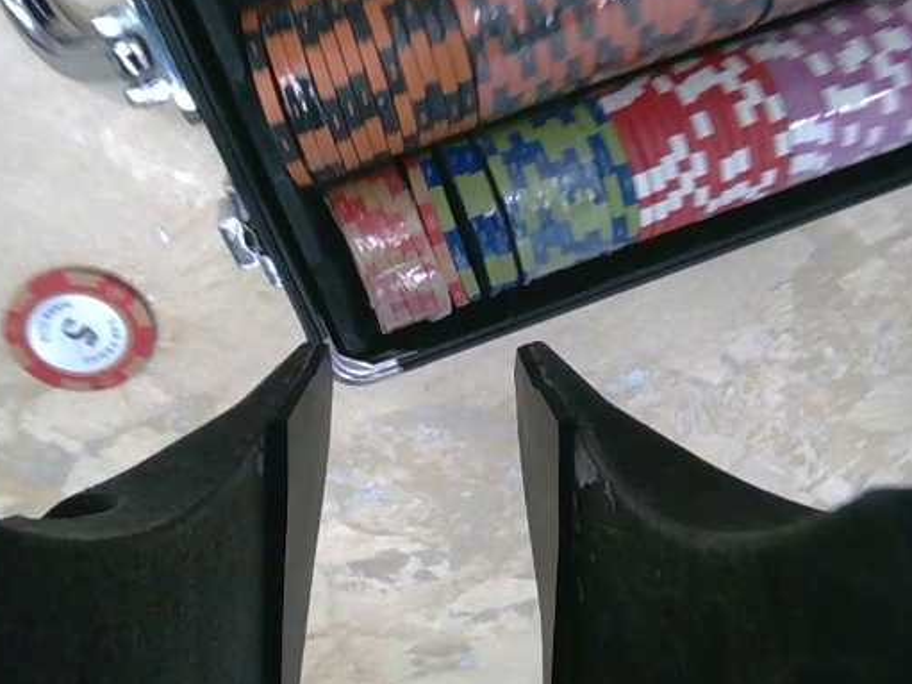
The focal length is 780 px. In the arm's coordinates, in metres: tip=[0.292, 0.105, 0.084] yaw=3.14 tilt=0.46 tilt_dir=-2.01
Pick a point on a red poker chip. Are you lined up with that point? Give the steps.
Red poker chip: at (79, 324)
Spot straight below the gripper: (395, 277)
Gap right in the picture ≈ -0.083 m
Gap up in the picture ≈ -0.030 m
Picture right, in the arm's axes = (cos(yaw), sin(yaw)) = (cos(3.14), sin(3.14)) = (-1.000, 0.002)
Picture up, in the arm's axes = (-sin(yaw), cos(yaw)) = (-0.002, -1.000)
Move = gap right × picture right + gap up × picture up = -0.083 × (-1.000, 0.002) + (-0.030) × (-0.002, -1.000) = (0.083, 0.030) m
New position = tip + move = (0.292, 0.105) + (0.083, 0.030) = (0.375, 0.135) m
Distance to move = √(0.083² + 0.030²) = 0.088 m
Lined up (within 0.02 m)? 0.088 ≥ 0.02, so no
